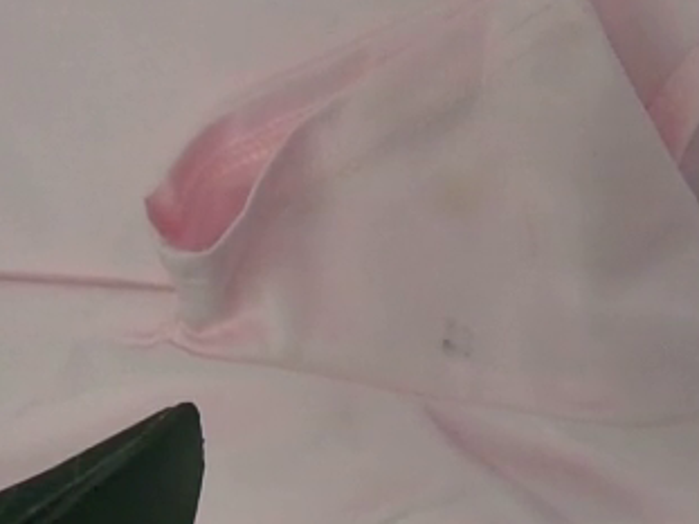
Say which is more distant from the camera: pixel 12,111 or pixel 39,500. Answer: pixel 12,111
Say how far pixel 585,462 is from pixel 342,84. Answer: about 131 millimeters
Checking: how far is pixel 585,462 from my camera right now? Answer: about 258 millimeters
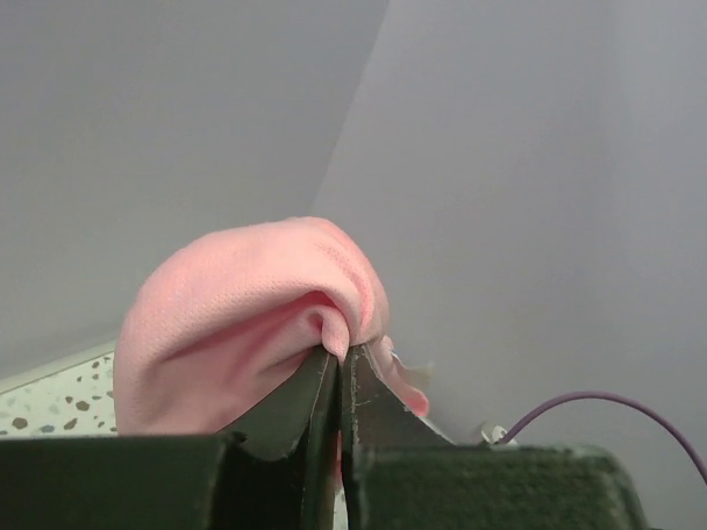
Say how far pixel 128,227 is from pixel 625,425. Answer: about 798 millimeters
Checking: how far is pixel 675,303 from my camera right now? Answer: about 610 millimeters
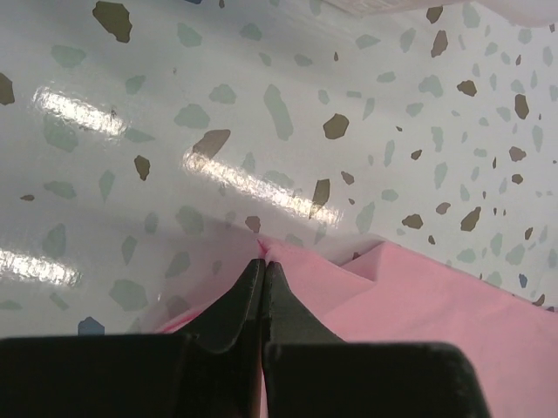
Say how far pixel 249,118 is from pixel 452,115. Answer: about 153 millimeters
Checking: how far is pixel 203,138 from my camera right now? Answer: about 183 millimeters
